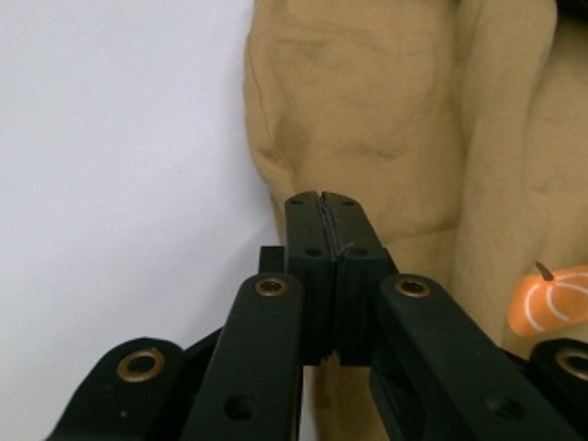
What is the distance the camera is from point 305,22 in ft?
0.512

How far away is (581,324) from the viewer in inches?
3.74

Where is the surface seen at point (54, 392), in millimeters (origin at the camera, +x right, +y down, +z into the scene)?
(-64, 46, 105)

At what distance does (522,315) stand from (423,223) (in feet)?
0.108

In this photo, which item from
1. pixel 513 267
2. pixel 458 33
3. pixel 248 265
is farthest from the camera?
pixel 458 33

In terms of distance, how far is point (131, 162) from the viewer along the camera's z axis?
13.6 cm

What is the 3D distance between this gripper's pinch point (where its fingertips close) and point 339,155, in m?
0.026

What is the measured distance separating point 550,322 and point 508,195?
33mm

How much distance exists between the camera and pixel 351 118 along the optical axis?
0.132 metres

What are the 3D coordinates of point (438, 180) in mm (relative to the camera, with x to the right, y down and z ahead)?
(43, -12, 118)

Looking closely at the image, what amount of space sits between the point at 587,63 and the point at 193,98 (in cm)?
13.8

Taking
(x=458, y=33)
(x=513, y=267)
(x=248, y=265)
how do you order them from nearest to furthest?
(x=513, y=267) → (x=248, y=265) → (x=458, y=33)

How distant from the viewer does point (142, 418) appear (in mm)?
50

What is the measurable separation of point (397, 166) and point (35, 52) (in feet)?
0.504

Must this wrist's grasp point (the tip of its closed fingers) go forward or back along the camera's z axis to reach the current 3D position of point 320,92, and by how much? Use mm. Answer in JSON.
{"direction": "forward", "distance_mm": 25}

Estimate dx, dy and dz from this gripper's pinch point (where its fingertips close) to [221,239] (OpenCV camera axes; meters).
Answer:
(-0.031, 0.004, 0.010)

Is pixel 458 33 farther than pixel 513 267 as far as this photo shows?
Yes

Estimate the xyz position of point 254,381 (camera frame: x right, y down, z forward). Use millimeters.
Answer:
(-5, 21, 53)

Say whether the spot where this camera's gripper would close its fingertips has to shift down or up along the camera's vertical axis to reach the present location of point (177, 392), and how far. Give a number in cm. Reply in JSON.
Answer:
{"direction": "down", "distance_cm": 2.3}

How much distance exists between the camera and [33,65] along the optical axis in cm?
16.0

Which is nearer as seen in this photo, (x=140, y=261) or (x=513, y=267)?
(x=513, y=267)

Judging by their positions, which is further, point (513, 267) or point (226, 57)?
point (226, 57)

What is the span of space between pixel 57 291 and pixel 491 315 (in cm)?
12.0

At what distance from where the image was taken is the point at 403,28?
0.154 metres

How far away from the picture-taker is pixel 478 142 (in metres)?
0.114

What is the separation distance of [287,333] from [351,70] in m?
0.109

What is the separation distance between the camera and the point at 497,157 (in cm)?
11.0
